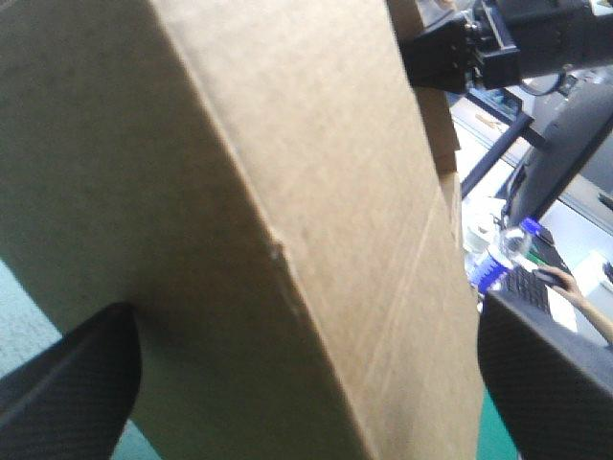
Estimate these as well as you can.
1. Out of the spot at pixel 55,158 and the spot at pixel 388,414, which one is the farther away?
I'd go with the spot at pixel 388,414.
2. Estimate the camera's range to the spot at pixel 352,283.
12.3cm.
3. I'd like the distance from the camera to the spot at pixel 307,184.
About 11.2cm.
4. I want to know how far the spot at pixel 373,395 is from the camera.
The depth is 12.0cm.
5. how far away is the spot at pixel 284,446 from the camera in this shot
I'd say 12.2cm.
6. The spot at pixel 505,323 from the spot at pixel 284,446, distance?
Straight line: 6.3cm.
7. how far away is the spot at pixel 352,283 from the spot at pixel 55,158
Estimated: 7.6cm.
